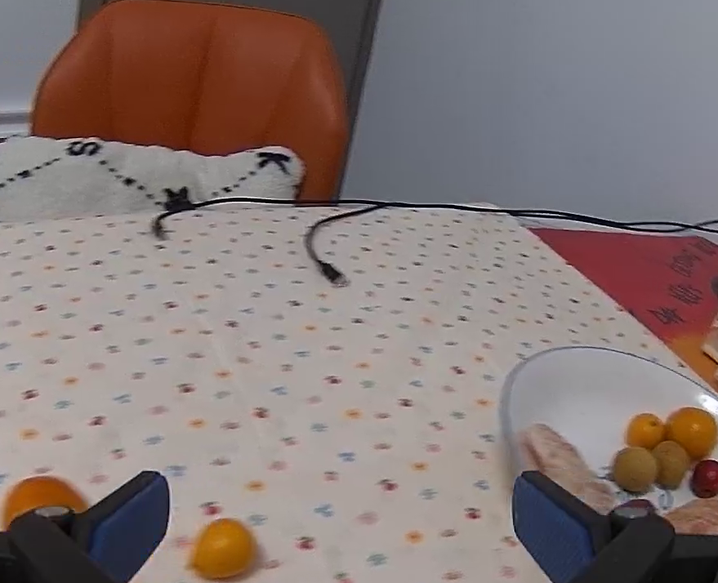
### Check whether the distance from the camera to pixel column 146, row 124 exceeds 0.68 m. Write 1 for yes and 0 for no.
1

### What's the distance to pixel column 42, row 526 from the camera position?
0.083 m.

### Estimate the extra distance from the camera to pixel column 564, row 378 compared with pixel column 176, row 460.
Around 0.086 m deeper.

### How much is the distance from pixel column 146, row 124 to pixel column 196, row 385?
Looks like 0.670 m.

### Camera-to-pixel column 559, row 165 range?
The camera is 1.201 m from pixel column 559, row 165.

